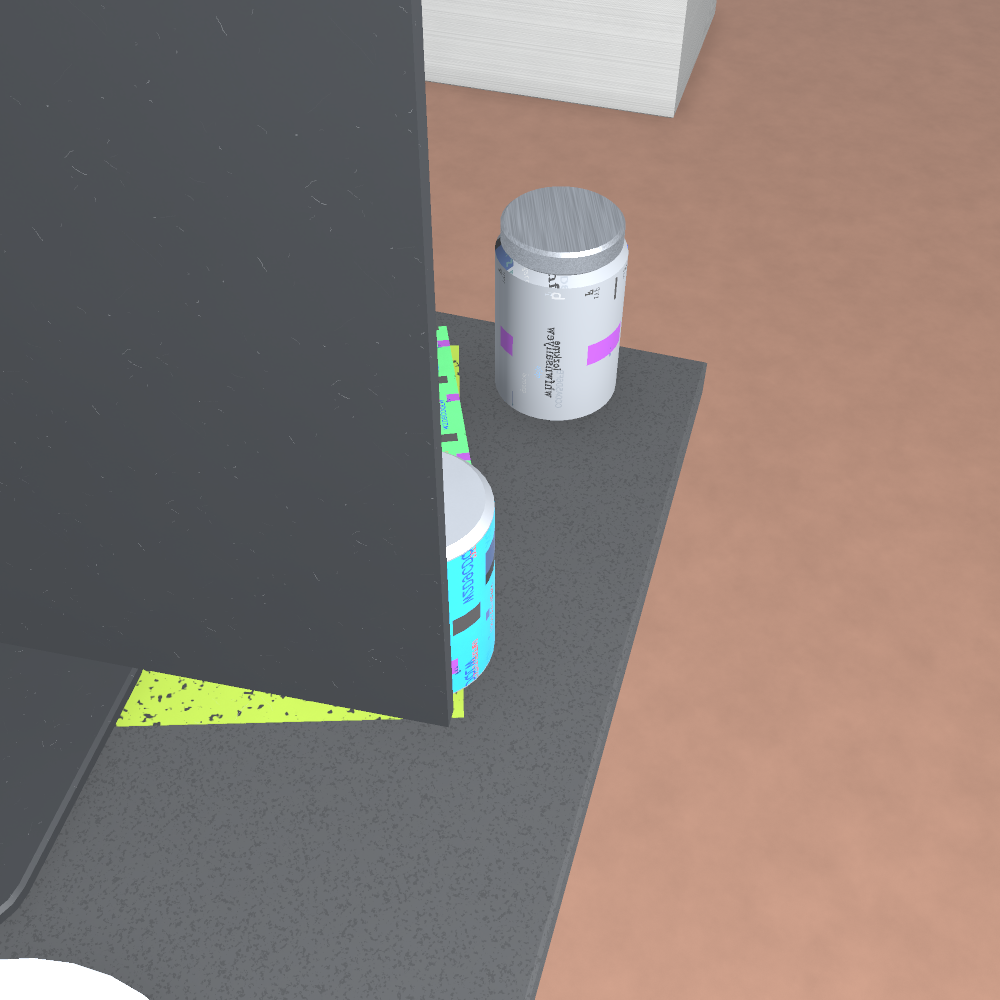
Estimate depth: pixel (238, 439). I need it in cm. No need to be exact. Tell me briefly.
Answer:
Looks like 36 centimeters.
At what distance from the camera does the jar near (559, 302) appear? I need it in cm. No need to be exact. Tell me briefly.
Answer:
66 centimeters.
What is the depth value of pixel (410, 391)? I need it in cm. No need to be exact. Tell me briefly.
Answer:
Its depth is about 33 centimeters.
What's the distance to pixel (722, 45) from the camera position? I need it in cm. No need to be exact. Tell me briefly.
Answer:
254 centimeters, roughly.
